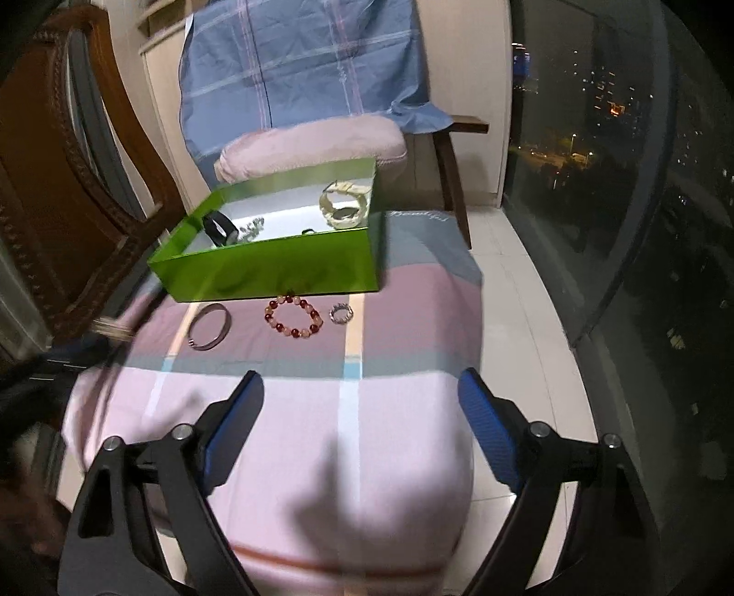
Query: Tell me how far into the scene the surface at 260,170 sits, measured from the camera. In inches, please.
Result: Approximately 16.9 in.
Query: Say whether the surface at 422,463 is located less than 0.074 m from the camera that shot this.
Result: Nope
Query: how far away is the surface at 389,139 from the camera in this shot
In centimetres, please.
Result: The surface at 389,139 sits about 46.5 cm away.
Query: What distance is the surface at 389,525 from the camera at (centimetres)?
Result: The depth is 13.6 cm.
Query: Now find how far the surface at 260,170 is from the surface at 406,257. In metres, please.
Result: About 0.311 m apart.
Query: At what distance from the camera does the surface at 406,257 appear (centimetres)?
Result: I'd say 30.4 cm.
